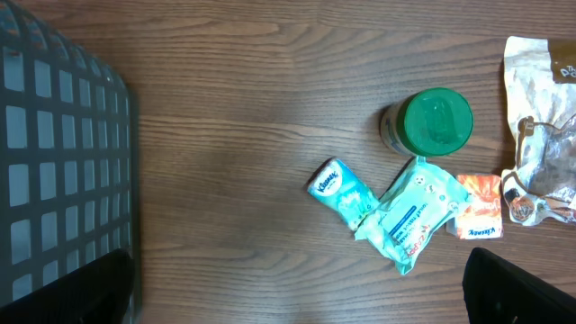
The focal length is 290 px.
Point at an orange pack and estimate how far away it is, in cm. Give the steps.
Position in the image: (477, 224)
Opposite edges: (474, 175), (474, 238)
Size in the image = 238 - 175 = 63 px
Physical size: about 7.3 cm
Depth = focal length * physical size / size in the image = 290 * 7.3 / 63 = 33.6 cm
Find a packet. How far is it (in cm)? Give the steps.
Position in the image: (427, 198)
Opposite edges: (382, 254), (448, 173)
Size in the image = sqrt((448 - 382)^2 + (254 - 173)^2) = 104 px
Physical size: about 12.1 cm
Depth = focal length * physical size / size in the image = 290 * 12.1 / 104 = 33.7 cm
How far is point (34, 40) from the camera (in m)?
0.196
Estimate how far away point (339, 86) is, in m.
0.358
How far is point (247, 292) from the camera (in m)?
0.375
